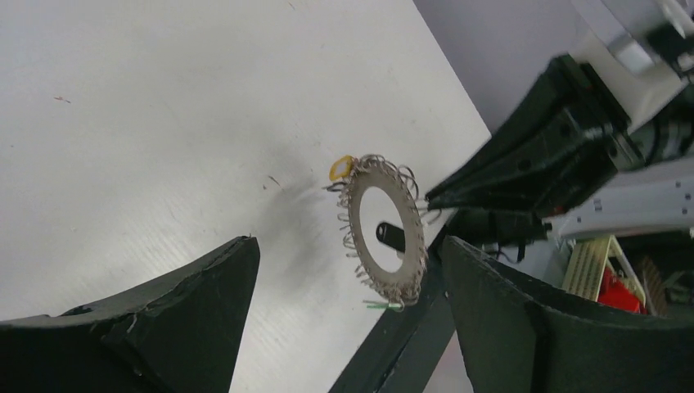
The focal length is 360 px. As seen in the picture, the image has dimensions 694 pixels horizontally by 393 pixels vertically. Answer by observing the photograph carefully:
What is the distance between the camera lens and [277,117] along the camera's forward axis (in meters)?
0.46

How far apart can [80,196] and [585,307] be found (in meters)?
0.39

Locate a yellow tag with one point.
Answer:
(341, 168)

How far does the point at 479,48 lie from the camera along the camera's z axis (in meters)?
0.71

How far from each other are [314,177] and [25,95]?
0.30 m

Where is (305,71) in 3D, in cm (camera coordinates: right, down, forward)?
(-6.5, -17.8, 49.5)

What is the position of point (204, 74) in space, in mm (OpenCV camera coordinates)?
(-172, -145, 411)

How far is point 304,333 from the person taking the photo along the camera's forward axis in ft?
1.37

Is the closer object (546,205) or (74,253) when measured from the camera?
(546,205)

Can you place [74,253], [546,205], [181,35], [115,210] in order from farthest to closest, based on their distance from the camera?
[181,35] → [115,210] → [74,253] → [546,205]

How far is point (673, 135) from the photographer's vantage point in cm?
22.0

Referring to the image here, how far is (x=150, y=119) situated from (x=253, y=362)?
0.28 m

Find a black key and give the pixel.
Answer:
(392,236)

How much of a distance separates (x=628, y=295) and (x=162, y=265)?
34.07 inches

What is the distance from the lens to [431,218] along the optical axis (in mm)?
584

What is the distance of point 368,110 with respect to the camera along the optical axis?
550 millimetres

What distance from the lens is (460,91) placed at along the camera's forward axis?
2.354ft

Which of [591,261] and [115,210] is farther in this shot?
[591,261]

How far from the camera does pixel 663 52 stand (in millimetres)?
162
